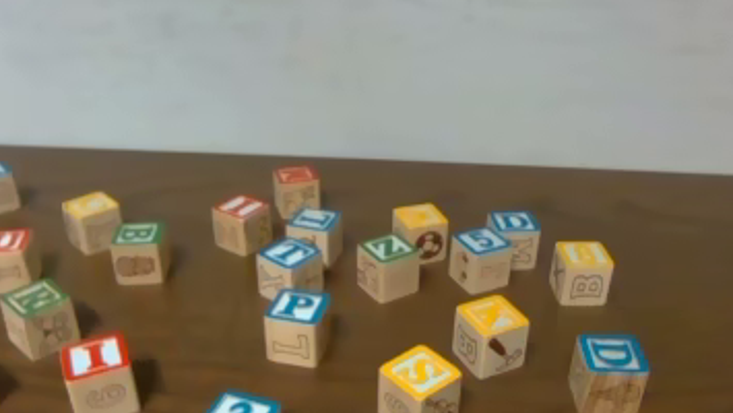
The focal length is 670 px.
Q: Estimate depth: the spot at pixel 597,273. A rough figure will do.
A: 40 cm or so.
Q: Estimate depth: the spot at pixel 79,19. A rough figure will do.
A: 59 cm or so.
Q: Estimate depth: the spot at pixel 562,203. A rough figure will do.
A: 54 cm or so.
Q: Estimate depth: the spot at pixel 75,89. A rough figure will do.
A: 61 cm or so.
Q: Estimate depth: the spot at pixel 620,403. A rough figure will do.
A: 32 cm or so.
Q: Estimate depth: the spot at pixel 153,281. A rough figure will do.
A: 43 cm or so.
